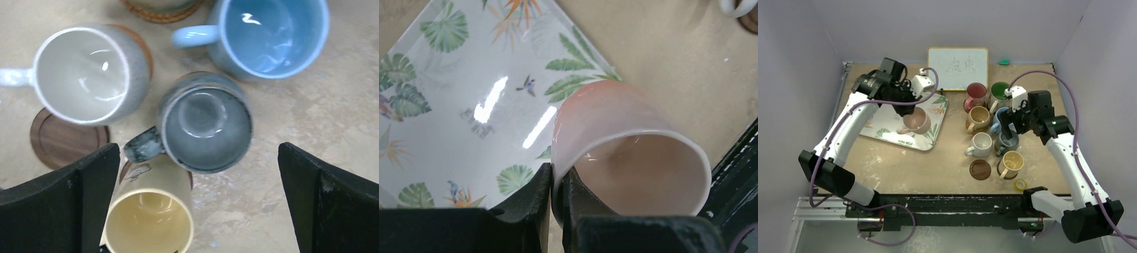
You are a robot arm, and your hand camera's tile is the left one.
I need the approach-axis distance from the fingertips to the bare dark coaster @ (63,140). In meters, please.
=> 0.095 m
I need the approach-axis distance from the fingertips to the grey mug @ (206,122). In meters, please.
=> 0.112 m
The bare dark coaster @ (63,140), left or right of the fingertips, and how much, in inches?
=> 6.3 in to the left
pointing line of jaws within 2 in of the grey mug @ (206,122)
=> no
